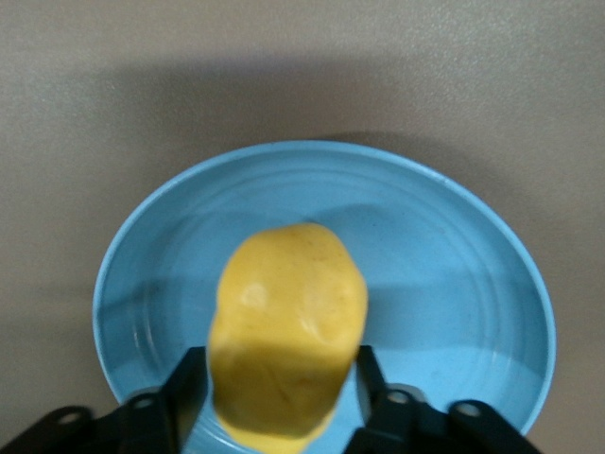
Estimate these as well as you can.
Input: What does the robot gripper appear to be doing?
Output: Picking up or placing an object
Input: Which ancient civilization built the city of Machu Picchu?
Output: The Inca civilization built Machu Picchu.
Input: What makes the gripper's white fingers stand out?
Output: The fingers are black, not white.
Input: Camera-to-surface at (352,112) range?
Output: 14.3cm
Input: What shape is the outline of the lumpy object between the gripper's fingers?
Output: It is a rounded, lumpy oval that is longer than it is wide.
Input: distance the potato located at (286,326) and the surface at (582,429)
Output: 17.8cm
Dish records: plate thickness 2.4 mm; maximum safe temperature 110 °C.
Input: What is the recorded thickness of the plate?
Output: 2.4 mm
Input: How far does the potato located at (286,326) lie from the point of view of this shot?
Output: 11.9cm
